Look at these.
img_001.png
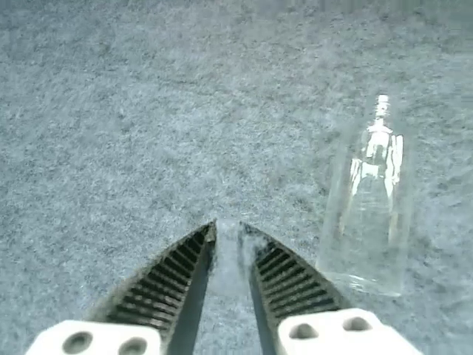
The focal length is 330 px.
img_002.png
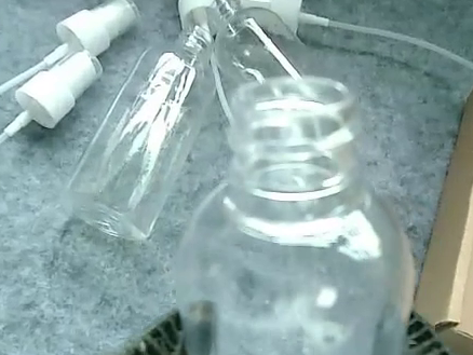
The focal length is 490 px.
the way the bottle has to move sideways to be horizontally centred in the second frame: right.
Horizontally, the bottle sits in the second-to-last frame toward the right.
